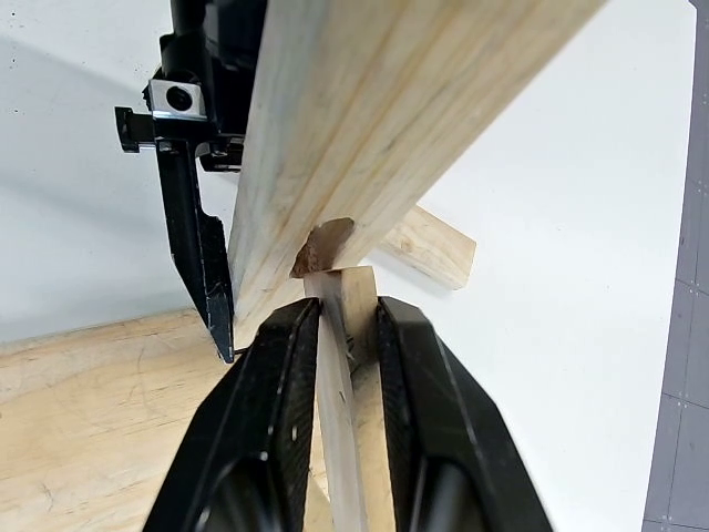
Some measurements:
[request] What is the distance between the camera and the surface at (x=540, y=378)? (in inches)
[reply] That's 10.9 inches.
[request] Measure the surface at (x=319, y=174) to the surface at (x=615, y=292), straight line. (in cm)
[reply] roughly 35.4 centimetres
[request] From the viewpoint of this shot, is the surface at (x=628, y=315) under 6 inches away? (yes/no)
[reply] No.
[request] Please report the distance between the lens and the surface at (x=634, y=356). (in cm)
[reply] It's 30.8 centimetres away.
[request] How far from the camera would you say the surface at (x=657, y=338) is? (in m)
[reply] Estimated at 0.318 metres.
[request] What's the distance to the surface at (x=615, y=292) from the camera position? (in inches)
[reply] Roughly 12.2 inches.
